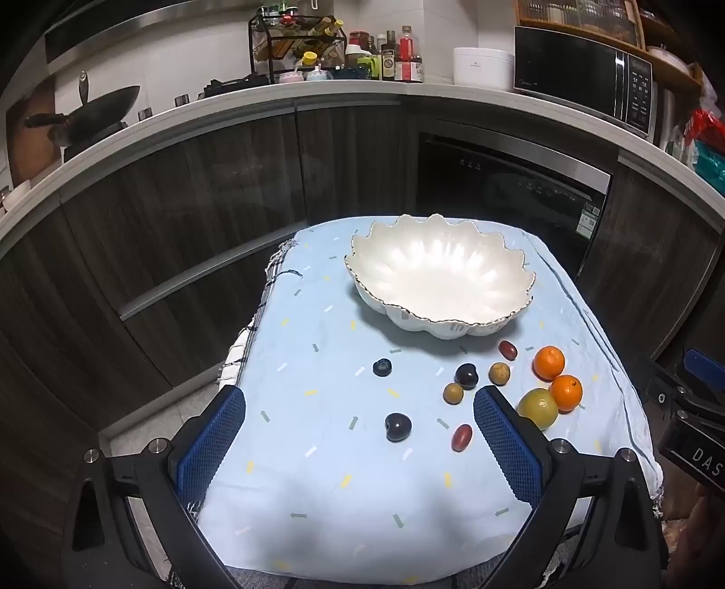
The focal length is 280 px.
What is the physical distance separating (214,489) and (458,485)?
244 millimetres

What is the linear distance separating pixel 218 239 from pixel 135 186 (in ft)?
0.845

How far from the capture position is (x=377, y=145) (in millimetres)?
726

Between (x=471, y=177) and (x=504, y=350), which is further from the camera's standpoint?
(x=471, y=177)

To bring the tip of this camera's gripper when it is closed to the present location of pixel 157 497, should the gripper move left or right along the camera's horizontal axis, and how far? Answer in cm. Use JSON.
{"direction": "left", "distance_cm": 5.0}

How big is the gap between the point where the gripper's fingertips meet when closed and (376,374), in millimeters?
198

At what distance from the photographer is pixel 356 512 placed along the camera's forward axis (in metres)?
0.206

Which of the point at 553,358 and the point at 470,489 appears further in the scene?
the point at 553,358

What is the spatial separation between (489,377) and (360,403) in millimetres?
160

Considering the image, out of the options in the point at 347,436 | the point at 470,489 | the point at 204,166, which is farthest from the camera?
the point at 204,166

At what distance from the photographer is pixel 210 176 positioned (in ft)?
1.664

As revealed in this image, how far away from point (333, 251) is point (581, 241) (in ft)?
1.911

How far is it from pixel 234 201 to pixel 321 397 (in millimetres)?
515

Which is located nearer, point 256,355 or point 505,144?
point 256,355

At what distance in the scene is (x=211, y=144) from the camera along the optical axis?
1.520 feet

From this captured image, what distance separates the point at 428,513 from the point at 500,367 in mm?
184

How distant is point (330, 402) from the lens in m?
0.297

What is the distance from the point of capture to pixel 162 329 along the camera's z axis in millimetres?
616

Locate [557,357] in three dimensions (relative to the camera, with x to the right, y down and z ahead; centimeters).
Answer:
(25.0, 6.0, 27.8)

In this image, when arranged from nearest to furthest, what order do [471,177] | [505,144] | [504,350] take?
[504,350]
[505,144]
[471,177]

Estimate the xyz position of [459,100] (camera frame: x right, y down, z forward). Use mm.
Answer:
(276, -566, 558)

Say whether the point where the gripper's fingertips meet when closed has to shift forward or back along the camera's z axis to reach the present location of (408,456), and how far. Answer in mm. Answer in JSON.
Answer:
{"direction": "forward", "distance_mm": 117}

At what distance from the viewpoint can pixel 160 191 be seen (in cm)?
44.6

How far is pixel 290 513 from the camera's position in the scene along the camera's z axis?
7.98 inches

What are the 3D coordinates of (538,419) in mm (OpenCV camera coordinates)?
(186, 113, 226)

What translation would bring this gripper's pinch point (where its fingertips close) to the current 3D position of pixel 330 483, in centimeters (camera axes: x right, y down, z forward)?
(-2.6, 13.2, 9.8)

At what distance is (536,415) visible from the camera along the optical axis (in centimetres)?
22.8
